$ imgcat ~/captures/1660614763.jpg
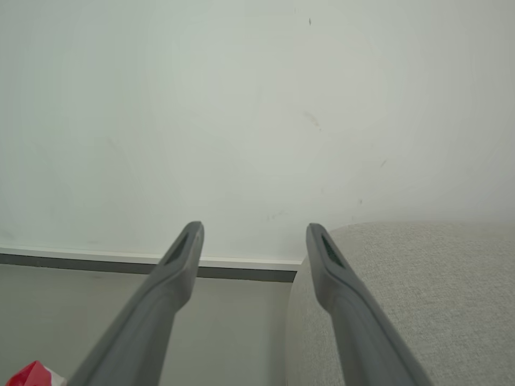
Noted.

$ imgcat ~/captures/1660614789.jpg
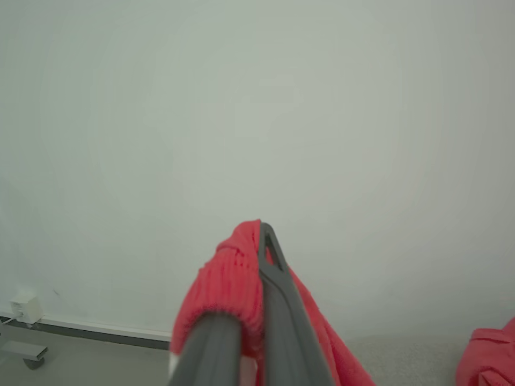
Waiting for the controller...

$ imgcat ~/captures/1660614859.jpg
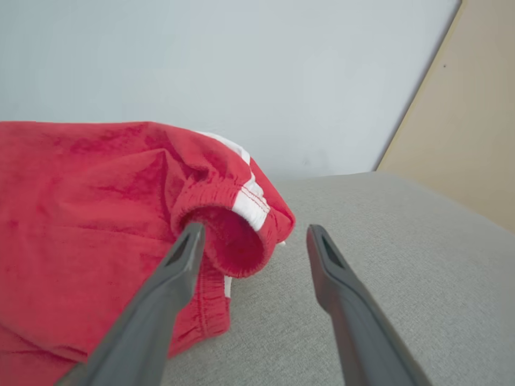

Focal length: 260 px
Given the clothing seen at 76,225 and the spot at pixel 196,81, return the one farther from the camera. spot at pixel 196,81
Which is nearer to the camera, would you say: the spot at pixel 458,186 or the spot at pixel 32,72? spot at pixel 32,72
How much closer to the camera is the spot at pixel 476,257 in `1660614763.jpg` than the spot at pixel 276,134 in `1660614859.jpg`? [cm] 48.4
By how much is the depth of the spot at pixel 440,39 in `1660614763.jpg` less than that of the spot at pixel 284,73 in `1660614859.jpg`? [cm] 19.7
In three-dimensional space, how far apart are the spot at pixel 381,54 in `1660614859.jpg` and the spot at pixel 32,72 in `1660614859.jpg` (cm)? 88.0
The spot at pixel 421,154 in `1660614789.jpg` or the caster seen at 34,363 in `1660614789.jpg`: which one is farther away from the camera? caster seen at 34,363 in `1660614789.jpg`
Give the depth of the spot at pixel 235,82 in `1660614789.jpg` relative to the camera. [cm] 55.9
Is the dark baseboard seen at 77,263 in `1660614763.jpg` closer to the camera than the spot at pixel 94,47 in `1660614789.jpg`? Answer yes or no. no
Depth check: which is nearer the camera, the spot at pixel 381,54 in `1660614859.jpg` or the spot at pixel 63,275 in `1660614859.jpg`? spot at pixel 63,275 in `1660614859.jpg`
